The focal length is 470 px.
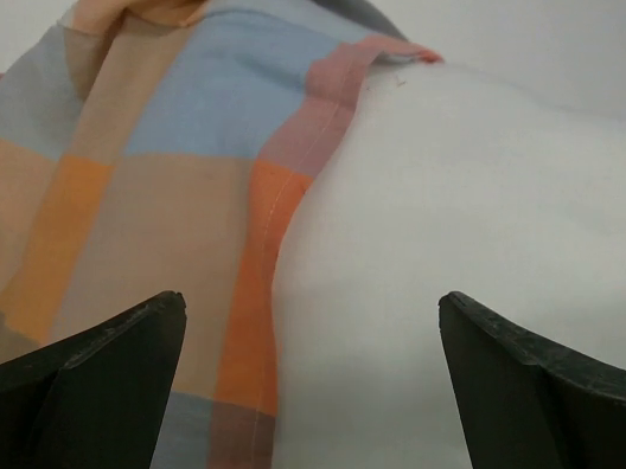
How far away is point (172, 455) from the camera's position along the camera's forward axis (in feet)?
0.668

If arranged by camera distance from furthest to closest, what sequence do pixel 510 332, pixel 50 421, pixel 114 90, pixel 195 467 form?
1. pixel 114 90
2. pixel 195 467
3. pixel 510 332
4. pixel 50 421

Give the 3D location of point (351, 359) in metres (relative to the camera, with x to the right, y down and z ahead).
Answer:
(0.018, 0.057, 0.208)

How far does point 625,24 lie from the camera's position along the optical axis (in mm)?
522

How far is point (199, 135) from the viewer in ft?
0.795

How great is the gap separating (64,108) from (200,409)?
24.7cm

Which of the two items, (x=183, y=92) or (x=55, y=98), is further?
(x=55, y=98)

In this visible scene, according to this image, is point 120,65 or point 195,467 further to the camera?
point 120,65

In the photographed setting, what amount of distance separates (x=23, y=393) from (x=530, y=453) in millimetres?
88

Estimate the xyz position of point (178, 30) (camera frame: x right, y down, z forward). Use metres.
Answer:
(-0.082, -0.124, 0.287)

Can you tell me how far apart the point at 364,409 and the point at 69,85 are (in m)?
0.294

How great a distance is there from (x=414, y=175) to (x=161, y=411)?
16.4cm

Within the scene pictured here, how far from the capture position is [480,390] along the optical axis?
0.360 ft

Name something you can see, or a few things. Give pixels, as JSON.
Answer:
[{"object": "pillow", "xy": [481, 194]}, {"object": "pillowcase hem", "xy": [149, 159]}]

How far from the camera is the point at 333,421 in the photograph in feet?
0.688

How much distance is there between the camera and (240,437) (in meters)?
0.205

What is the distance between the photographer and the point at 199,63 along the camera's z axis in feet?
0.838

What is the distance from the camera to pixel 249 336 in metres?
0.212
